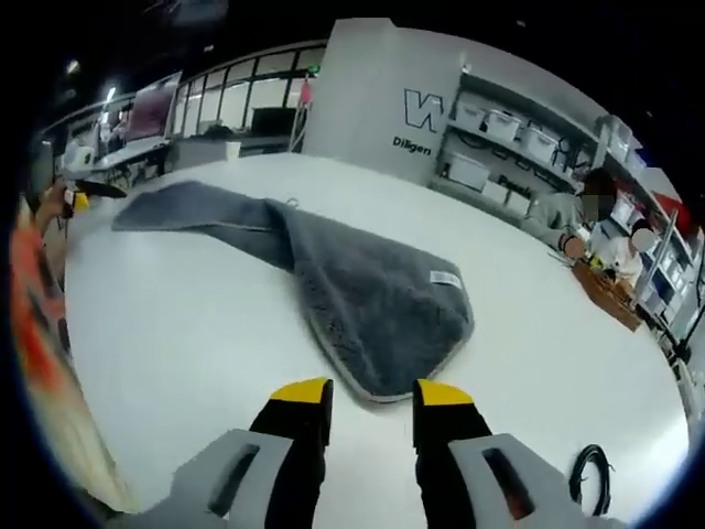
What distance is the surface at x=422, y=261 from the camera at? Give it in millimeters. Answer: 363 millimeters
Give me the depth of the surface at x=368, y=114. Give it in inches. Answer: 90.5 inches
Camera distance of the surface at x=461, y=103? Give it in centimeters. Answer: 158.4 centimeters
